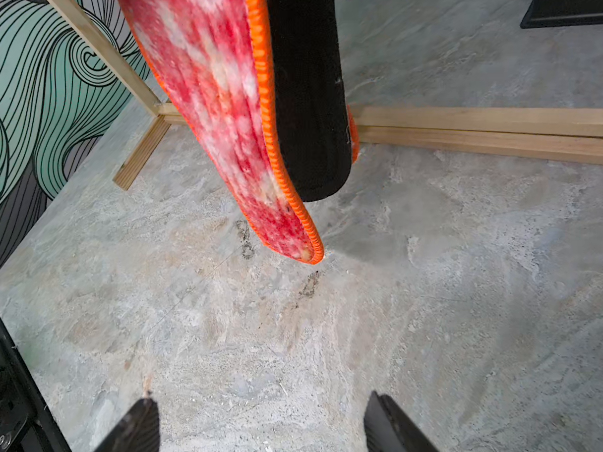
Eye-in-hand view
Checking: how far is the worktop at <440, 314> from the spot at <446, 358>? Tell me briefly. approx 3.0cm
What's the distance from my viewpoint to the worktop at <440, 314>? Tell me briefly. Somewhere near 26.5cm.
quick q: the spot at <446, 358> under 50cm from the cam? Yes
